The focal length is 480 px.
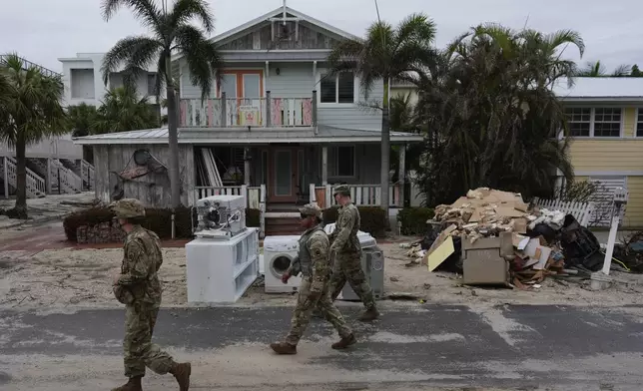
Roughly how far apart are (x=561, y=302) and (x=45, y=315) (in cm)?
761

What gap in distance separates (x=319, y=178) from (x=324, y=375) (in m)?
12.9

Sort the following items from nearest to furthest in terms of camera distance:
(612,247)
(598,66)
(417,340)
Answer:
(417,340) → (612,247) → (598,66)

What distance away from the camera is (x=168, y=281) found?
8.58 meters

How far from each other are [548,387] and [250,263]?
198 inches

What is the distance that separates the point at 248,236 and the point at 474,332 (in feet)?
13.1

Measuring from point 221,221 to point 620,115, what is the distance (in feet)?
49.2

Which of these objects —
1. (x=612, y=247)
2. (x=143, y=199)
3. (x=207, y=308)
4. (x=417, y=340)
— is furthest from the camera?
(x=143, y=199)

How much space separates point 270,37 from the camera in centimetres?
1716

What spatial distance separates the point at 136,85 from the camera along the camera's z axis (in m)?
13.9

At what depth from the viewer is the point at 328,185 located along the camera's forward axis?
50.1 ft

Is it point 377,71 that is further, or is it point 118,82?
point 118,82

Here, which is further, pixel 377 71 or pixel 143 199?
pixel 143 199

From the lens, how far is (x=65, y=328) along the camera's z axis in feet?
20.2

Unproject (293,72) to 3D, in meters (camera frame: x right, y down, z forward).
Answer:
(-1.03, -4.48, 17.38)

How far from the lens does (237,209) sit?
7715 millimetres

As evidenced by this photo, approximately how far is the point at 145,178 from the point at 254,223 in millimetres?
4522

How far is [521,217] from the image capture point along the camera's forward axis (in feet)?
31.9

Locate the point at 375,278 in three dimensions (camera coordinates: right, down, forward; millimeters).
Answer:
(831, 1274, 7305)

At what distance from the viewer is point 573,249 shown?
31.4 ft

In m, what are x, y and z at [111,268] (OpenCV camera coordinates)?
(-4.31, 1.50, 9.80)

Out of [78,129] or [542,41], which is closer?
[542,41]

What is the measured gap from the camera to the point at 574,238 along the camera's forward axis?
9531 mm
